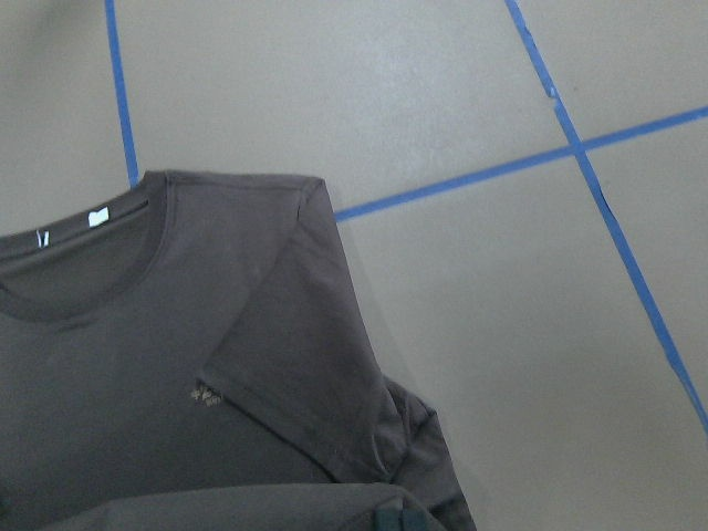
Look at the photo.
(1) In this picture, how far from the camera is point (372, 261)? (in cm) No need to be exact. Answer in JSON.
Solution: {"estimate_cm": 44}
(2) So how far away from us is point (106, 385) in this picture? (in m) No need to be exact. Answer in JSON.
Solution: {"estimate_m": 0.42}
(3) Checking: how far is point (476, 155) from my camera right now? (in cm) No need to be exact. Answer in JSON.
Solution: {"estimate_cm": 46}
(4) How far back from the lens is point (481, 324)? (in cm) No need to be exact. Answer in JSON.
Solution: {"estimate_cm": 41}
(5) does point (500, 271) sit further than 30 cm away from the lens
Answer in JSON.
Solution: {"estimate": true}
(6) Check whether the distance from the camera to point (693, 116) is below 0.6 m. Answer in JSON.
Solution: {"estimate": true}
